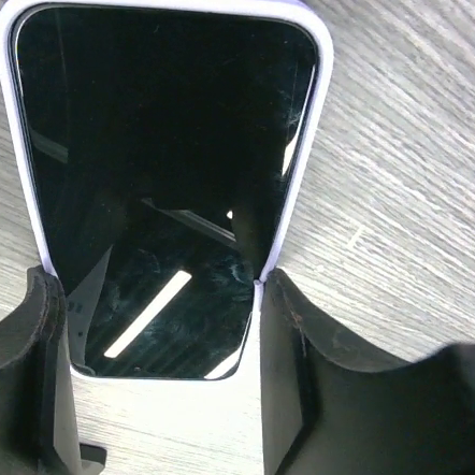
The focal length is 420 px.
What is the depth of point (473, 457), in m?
0.036
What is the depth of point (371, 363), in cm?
6.6
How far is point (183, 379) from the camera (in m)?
0.180
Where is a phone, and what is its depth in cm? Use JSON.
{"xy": [162, 103], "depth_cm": 10.5}
